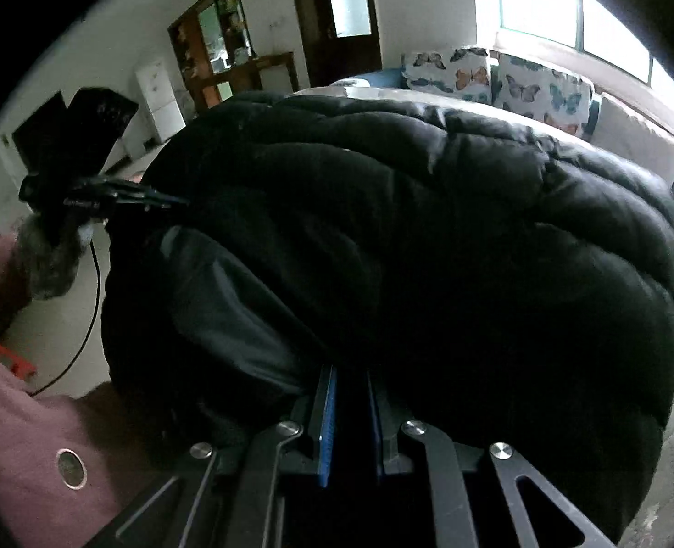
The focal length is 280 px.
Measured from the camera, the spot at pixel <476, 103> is 474 millimetres away.
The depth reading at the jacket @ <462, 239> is 118 millimetres.
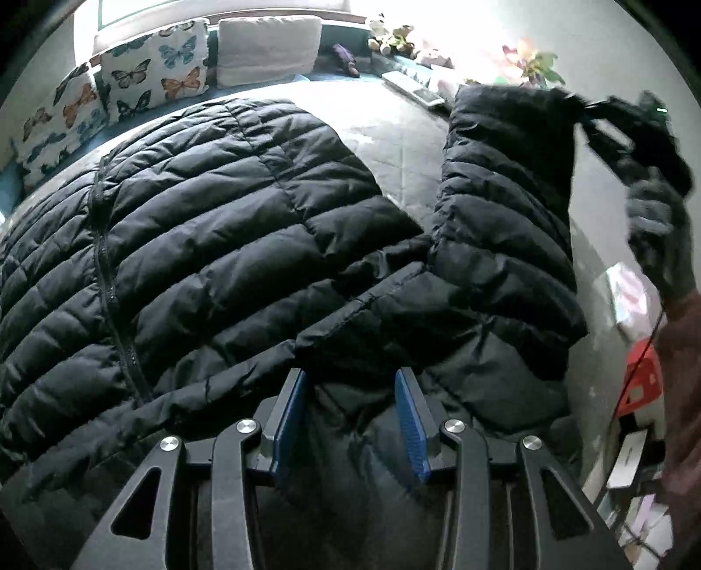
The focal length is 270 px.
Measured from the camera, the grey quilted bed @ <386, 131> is 408 millimetres away.
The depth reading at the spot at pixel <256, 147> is 211 millimetres.
